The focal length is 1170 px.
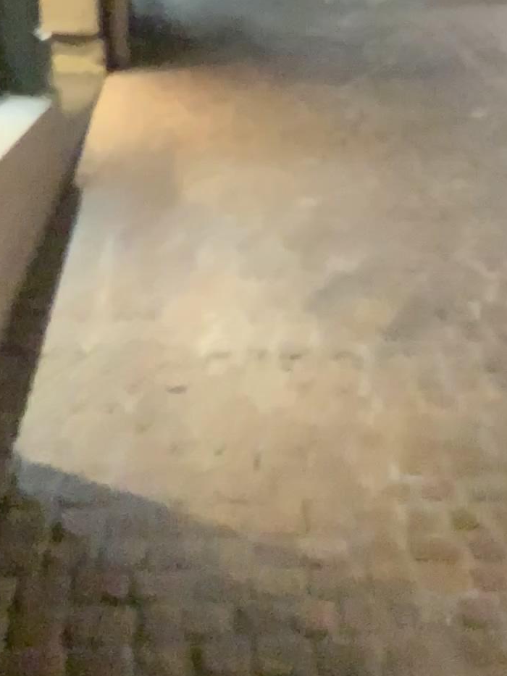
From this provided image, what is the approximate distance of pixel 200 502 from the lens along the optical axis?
8.01ft

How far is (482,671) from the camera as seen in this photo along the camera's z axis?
196 centimetres

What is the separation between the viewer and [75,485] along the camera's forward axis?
8.16 feet

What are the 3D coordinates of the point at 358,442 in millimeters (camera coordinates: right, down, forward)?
(241, 241, 2689)

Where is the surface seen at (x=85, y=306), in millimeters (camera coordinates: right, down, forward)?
(-469, -86, 3361)

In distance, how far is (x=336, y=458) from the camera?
2617mm

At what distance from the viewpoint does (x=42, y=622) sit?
2.07 m

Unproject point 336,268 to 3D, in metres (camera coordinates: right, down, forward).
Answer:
(0.26, -0.22, 3.71)

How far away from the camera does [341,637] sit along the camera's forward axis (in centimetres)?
205

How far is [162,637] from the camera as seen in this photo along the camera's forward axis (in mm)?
2038

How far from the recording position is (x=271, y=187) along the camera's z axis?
14.6 feet

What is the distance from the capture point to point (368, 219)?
416cm

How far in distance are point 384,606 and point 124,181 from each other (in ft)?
8.68
